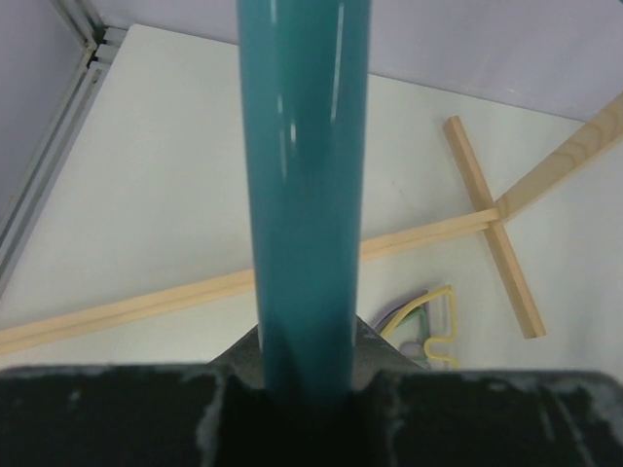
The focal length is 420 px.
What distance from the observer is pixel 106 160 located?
51.1cm

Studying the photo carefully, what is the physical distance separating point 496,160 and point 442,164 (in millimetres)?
70

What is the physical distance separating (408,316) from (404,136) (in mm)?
222

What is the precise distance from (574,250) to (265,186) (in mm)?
526

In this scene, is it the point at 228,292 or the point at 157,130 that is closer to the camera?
the point at 228,292

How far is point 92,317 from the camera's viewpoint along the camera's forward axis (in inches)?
16.26

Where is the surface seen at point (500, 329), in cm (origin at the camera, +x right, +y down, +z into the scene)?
(20.6, 10.4, 45.2)

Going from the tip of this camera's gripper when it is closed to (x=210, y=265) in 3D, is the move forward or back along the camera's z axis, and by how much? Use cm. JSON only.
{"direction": "forward", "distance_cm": 32.2}

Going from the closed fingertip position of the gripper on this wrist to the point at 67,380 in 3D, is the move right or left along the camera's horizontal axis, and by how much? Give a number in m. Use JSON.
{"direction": "left", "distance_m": 0.020}

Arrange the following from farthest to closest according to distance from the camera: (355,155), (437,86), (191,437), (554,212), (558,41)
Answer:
1. (437,86)
2. (554,212)
3. (558,41)
4. (355,155)
5. (191,437)

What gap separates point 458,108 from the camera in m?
0.536

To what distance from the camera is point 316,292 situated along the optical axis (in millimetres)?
61

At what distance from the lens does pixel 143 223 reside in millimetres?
486

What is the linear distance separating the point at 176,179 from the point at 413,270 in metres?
0.296

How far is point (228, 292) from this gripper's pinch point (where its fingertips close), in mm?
316

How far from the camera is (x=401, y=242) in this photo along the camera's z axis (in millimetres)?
447

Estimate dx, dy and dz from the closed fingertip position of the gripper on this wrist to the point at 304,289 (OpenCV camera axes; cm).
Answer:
(-0.2, -1.1, -8.8)

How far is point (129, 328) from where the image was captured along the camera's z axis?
0.448 meters

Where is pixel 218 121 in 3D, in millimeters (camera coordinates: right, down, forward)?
(-116, -140, 527)

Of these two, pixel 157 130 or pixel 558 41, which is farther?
pixel 157 130

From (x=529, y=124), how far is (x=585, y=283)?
0.688ft

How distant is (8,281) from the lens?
466 millimetres

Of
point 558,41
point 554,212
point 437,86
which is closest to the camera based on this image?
point 558,41

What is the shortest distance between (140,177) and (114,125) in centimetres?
8.3

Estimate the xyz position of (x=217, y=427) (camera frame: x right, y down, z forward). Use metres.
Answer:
(-0.007, 0.014, 0.031)

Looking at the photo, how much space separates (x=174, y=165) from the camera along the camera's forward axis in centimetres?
50.9

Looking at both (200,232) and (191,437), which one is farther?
(200,232)
